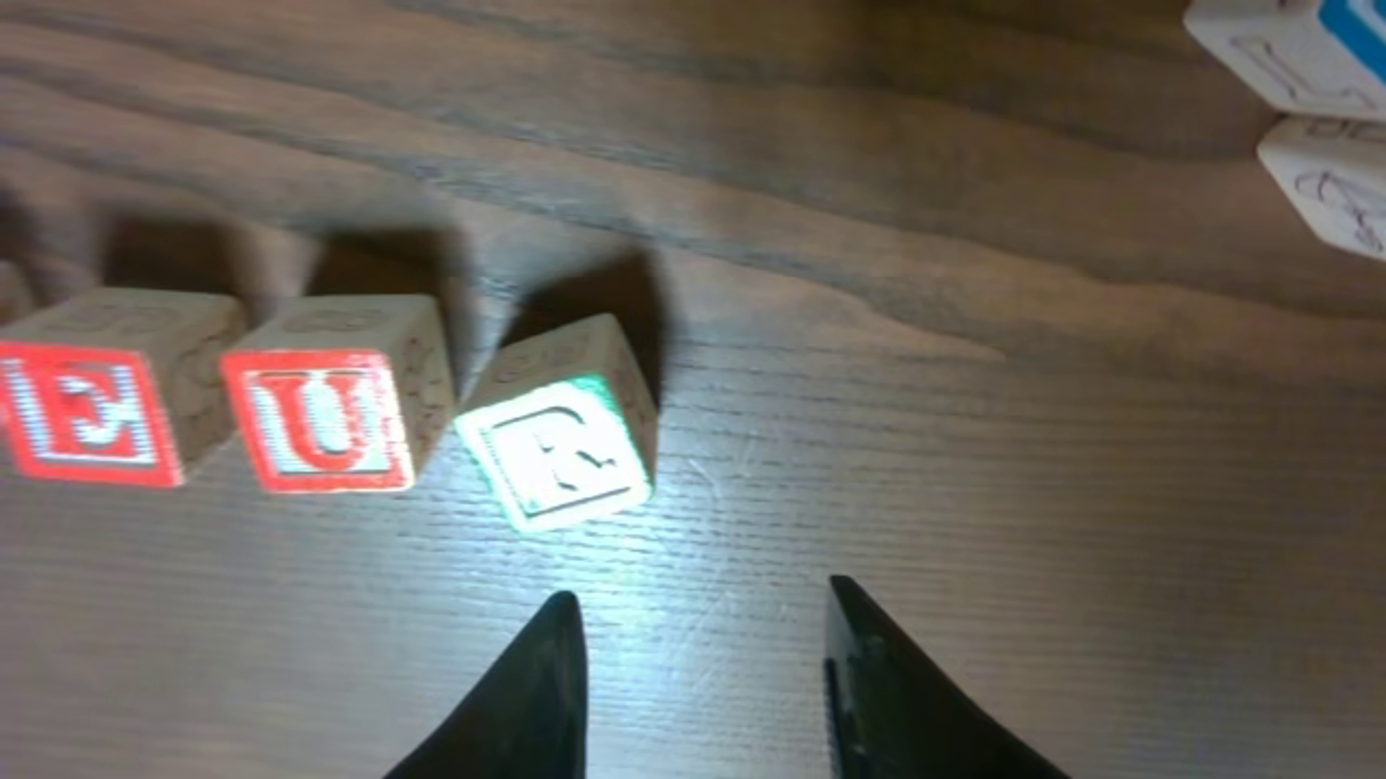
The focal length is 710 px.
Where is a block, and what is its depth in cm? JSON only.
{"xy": [555, 423], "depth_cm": 12.9}
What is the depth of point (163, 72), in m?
0.130
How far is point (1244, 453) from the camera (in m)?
0.168
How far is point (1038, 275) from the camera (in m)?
0.148
